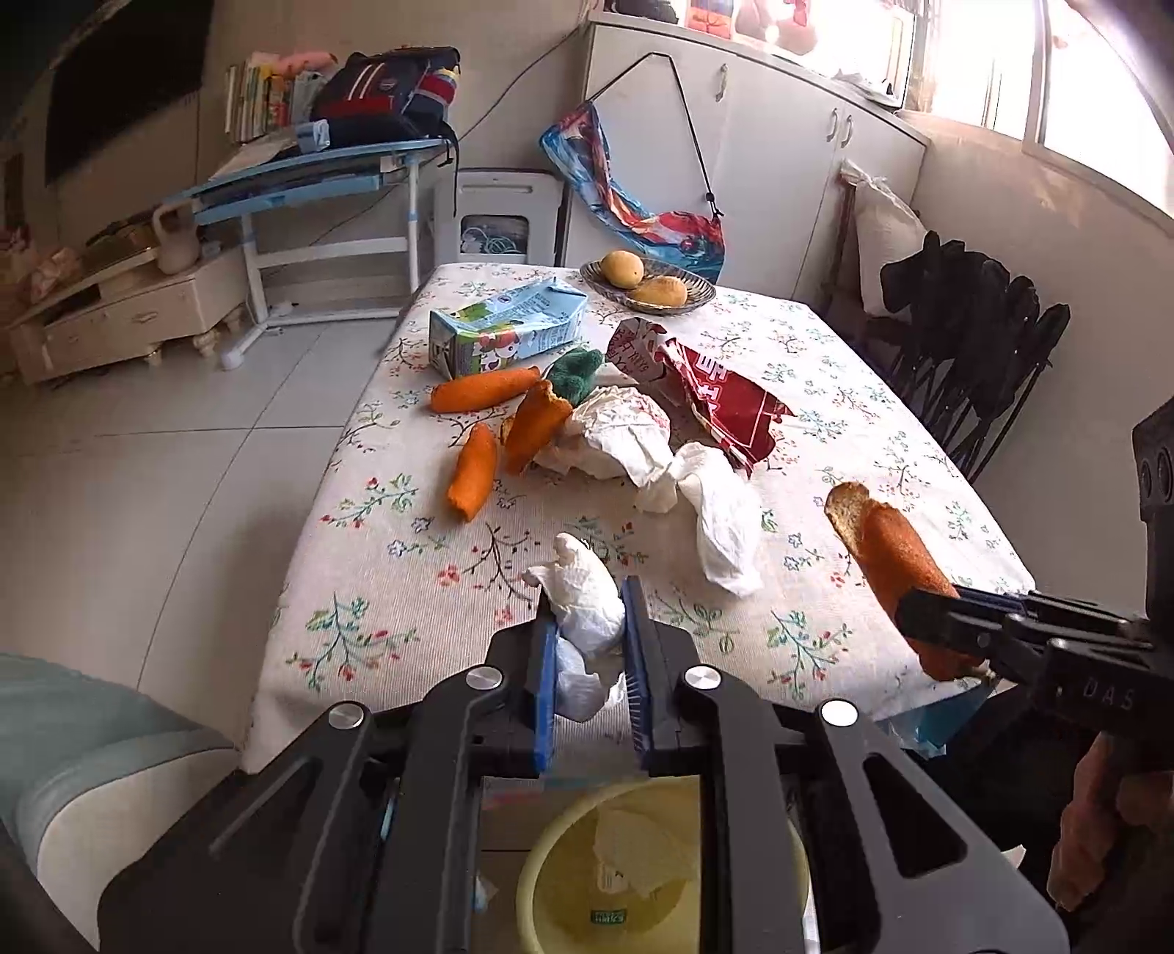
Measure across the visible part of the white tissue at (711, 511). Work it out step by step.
True size ≈ 6.2 cm
Edge pixels: (667, 467), (754, 555)
Size in pixels = √((754 - 667)² + (555 - 467)²) = 124 px
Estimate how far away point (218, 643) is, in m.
0.51
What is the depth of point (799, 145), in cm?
98.9
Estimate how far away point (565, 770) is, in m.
0.16
